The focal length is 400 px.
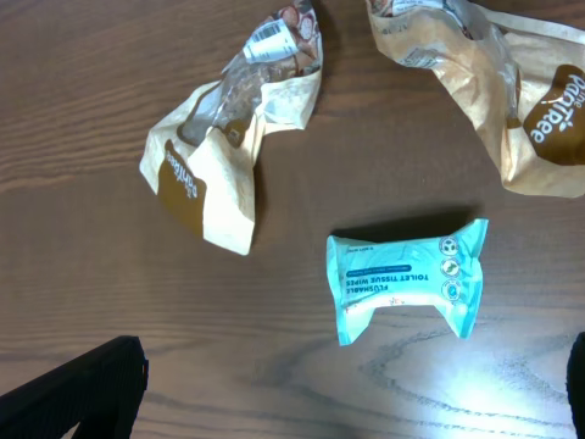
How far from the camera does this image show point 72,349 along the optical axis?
1.481 ft

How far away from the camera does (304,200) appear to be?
0.348 m

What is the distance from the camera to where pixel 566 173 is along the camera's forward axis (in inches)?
8.69

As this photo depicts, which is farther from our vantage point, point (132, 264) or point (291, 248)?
point (132, 264)

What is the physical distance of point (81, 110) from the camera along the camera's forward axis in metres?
0.439

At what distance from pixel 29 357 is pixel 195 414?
8.62 inches

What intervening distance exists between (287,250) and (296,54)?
0.535 feet

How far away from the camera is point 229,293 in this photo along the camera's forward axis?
14.89 inches

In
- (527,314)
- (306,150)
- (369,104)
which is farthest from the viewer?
(306,150)

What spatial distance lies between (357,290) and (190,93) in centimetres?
24.7

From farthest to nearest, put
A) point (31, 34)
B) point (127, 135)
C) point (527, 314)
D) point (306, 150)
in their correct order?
point (31, 34)
point (127, 135)
point (306, 150)
point (527, 314)

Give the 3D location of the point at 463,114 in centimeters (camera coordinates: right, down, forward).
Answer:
(13.4, -8.3, 29.7)

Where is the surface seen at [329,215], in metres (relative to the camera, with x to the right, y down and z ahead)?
(0.033, -0.004, 0.340)

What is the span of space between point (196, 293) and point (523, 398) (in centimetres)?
29.6

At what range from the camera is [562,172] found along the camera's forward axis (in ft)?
0.731

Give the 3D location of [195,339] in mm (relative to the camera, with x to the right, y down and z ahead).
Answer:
(-93, 116, 393)

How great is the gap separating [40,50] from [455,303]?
0.495 metres

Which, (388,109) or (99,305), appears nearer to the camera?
(388,109)

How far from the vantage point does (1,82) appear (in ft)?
1.577

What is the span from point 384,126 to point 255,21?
15.5 centimetres

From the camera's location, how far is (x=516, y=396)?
28.8 cm

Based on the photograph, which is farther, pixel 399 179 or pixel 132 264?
pixel 132 264

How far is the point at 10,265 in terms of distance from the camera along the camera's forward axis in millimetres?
482
